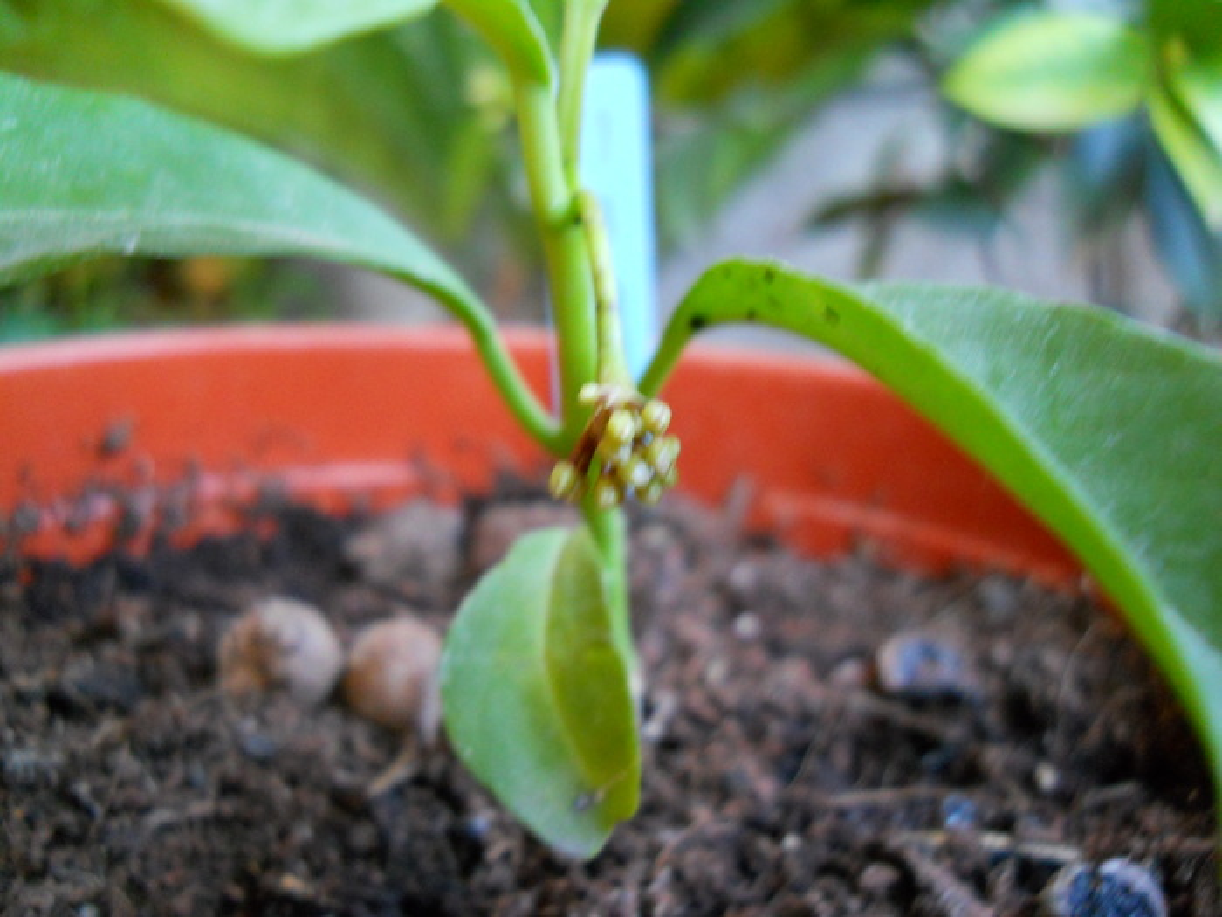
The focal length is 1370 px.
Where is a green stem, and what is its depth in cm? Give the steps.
Location: (561, 248)
Edge pixels: (536, 84), (575, 441)
Size in the image = sqrt((575 - 536)^2 + (441 - 84)^2) = 359 px
Real size: about 4.2 cm
Depth = focal length * real size / size in the image = 1370 * 4.2 / 359 = 16.0 cm
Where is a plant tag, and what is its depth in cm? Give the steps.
Location: (624, 189)
Edge pixels: (610, 53), (641, 371)
Size in the image = sqrt((641 - 610)^2 + (371 - 53)^2) = 320 px
Real size: about 5.5 cm
Depth = focal length * real size / size in the image = 1370 * 5.5 / 320 = 23.5 cm
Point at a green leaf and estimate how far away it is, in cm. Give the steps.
Location: (543, 692)
Edge pixels: (522, 538), (571, 853)
Size in the image = sqrt((571 - 522)^2 + (853 - 538)^2) = 319 px
Real size: about 3.7 cm
Depth = focal length * real size / size in the image = 1370 * 3.7 / 319 = 15.9 cm
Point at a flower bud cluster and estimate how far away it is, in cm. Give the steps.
Location: (618, 451)
Edge pixels: (575, 502), (662, 402)
Size in the image = sqrt((662 - 575)^2 + (502 - 402)^2) = 133 px
Real size: about 1.3 cm
Depth = focal length * real size / size in the image = 1370 * 1.3 / 133 = 13.4 cm
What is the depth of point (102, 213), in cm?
14.5
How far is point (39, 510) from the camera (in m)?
0.236
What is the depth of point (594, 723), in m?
0.158
